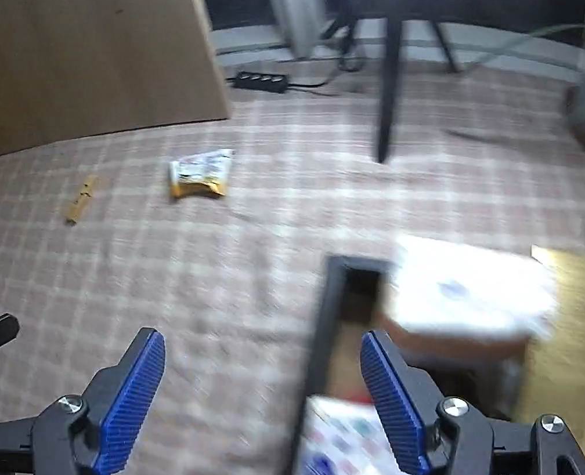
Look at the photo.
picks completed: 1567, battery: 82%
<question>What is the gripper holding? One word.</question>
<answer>Nothing</answer>
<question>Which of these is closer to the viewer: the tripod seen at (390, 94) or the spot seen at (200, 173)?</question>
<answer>The tripod is in front.</answer>
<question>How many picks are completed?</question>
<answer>1567 picks</answer>
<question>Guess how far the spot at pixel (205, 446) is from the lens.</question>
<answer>I'd estimate 23.1cm.</answer>
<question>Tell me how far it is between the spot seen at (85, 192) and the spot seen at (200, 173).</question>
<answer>Looks like 14.8cm.</answer>
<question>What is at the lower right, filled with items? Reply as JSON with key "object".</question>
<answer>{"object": "black bin"}</answer>
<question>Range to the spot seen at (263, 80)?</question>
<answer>Approximately 38.6cm.</answer>
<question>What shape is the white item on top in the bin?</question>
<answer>It is roughly rectangular and boxy.</answer>
